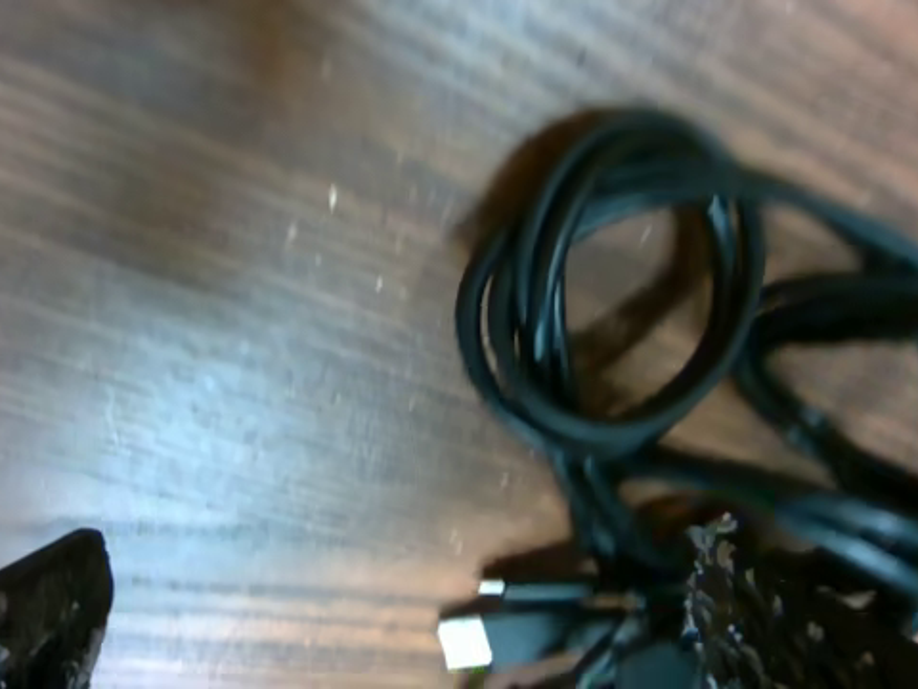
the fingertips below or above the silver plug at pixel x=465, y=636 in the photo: above
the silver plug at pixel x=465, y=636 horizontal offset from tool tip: right 16 millimeters
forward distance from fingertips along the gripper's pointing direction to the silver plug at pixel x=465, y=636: 49 millimeters
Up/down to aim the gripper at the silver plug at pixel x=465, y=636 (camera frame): down
